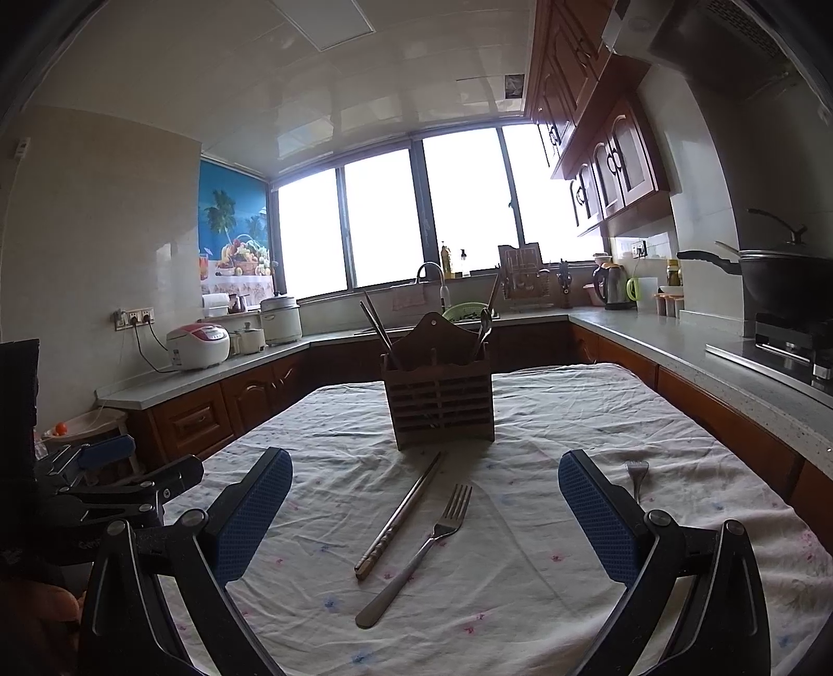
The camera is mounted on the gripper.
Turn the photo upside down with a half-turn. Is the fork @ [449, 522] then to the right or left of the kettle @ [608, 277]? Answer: right
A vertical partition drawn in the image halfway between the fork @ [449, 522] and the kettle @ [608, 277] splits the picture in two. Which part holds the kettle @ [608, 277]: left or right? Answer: right
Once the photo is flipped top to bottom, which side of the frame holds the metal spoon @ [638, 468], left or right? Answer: right
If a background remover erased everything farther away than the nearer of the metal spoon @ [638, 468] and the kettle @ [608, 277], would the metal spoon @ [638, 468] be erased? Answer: no
